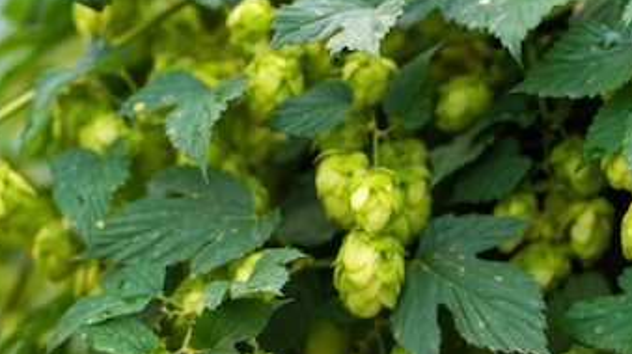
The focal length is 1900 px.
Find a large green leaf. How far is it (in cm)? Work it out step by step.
Location: (202, 230)
Edge pixels: (96, 237), (274, 211)
Span in the image = sqrt((274 - 96)**2 + (237 - 211)**2) = 180 px
True span ~ 7.4 cm
Depth = focal length * true span / span in the image = 1900 * 7.4 / 180 = 78.1 cm
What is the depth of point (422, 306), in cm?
74.9
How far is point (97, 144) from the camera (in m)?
0.815
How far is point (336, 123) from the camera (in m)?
0.773
